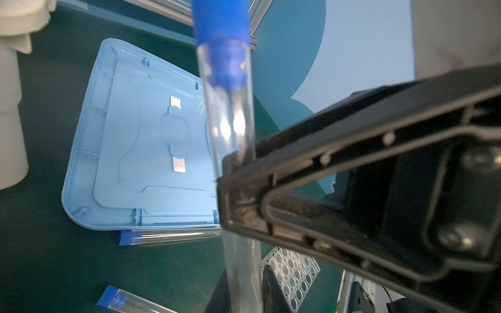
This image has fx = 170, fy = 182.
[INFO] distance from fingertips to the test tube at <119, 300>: 6 inches.
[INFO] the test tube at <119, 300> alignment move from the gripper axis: Left 5 inches, down 4 inches.
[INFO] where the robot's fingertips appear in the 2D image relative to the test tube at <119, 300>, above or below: Above.
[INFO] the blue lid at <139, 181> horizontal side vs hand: Left.
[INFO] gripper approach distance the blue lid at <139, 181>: 6 inches.
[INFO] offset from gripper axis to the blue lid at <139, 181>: Left 5 inches, down 1 inch.
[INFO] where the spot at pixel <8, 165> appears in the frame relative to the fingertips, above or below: Above.
